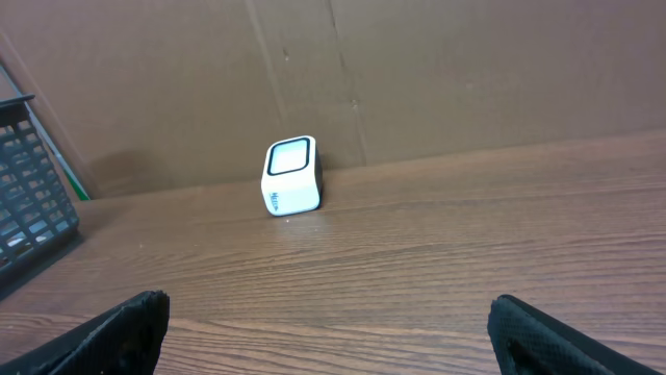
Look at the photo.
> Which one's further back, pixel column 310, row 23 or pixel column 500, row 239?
pixel column 310, row 23
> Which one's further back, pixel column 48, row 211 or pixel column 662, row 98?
pixel column 48, row 211
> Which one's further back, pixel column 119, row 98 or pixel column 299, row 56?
pixel column 119, row 98
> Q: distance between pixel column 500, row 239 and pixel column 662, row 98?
roughly 350 mm
